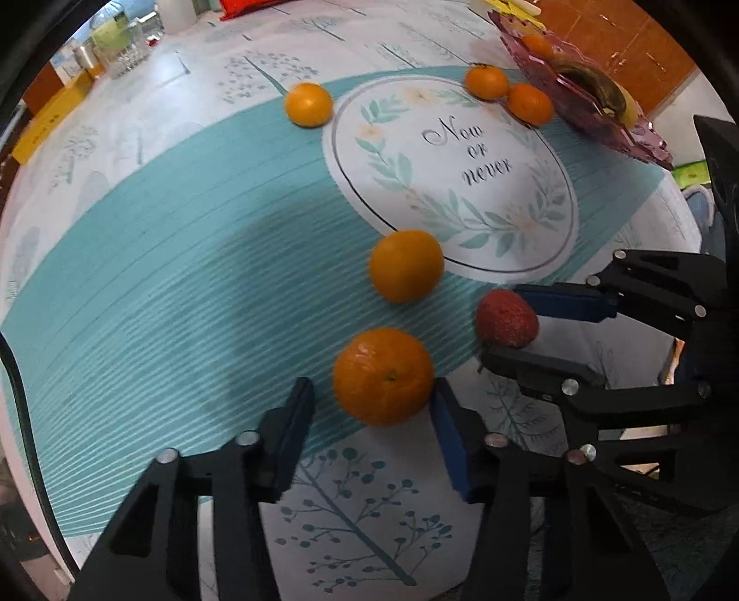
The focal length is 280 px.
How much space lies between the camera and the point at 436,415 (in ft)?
0.34

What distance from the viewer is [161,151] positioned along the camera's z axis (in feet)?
0.49

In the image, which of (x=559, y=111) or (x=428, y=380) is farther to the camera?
(x=559, y=111)

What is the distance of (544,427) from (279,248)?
0.600 feet

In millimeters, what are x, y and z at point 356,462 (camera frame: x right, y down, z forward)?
(-5, 71, 123)

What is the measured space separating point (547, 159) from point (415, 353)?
218mm

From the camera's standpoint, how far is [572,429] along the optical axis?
0.08 m

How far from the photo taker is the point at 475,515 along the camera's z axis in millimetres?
121

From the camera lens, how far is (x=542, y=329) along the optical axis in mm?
148

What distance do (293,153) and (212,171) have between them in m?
0.06

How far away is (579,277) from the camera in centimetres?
16.0

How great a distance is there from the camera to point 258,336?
13.1 cm

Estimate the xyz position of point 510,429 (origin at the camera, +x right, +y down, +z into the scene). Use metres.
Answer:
(0.079, 0.064, 0.134)

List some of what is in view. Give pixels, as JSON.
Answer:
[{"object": "banana", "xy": [596, 88]}, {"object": "tangerine", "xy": [538, 46]}, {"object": "purple fruit plate", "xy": [596, 110]}]

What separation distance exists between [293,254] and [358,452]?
0.342 feet

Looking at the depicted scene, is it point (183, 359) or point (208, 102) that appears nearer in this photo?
point (183, 359)

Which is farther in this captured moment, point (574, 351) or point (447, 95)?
point (447, 95)

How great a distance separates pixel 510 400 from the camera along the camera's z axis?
0.14 m
